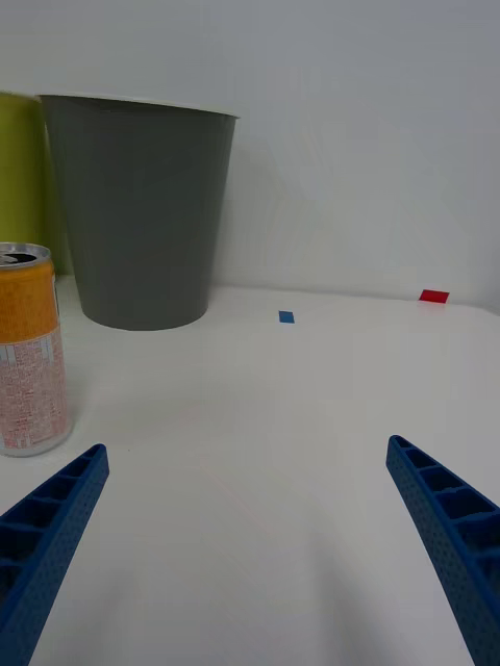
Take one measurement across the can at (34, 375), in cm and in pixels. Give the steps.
True size ≈ 13.6 cm
Opposite edges: (34, 245), (34, 454)
Apparent size = 454 − 245 = 209 px
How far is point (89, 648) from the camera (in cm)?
17.5
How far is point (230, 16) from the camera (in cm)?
47.5
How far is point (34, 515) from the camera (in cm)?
11.6
